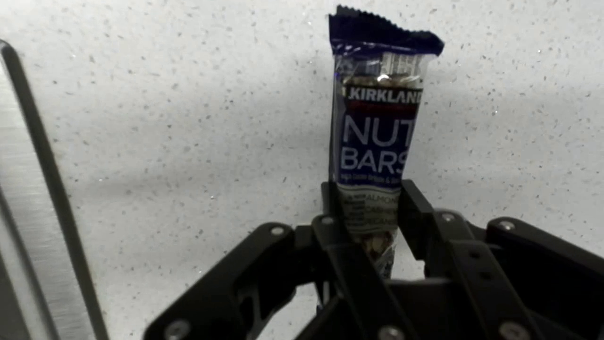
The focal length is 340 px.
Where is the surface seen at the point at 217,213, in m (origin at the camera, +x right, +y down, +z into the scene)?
(-0.057, 0.030, 0.223)

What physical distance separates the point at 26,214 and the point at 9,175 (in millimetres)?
25

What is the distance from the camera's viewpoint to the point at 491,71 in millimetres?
219

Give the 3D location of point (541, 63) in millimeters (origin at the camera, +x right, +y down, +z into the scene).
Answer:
(151, -66, 221)

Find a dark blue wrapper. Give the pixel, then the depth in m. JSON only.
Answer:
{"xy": [377, 137], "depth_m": 0.143}

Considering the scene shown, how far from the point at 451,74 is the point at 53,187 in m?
0.25

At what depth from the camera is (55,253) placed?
213 millimetres

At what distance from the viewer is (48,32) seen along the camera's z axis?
181 mm

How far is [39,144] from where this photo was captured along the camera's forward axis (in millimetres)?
196

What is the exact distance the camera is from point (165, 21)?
7.35 inches

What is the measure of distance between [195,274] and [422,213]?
16.7cm

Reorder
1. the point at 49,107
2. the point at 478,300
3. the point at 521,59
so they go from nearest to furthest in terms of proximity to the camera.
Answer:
1. the point at 478,300
2. the point at 49,107
3. the point at 521,59

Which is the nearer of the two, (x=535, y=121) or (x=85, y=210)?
(x=85, y=210)

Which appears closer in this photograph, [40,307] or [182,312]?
[182,312]

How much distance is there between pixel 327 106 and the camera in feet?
0.69

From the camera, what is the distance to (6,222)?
20.6 centimetres

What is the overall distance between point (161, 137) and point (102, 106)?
3.5 centimetres

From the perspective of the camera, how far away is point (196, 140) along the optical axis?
208 mm
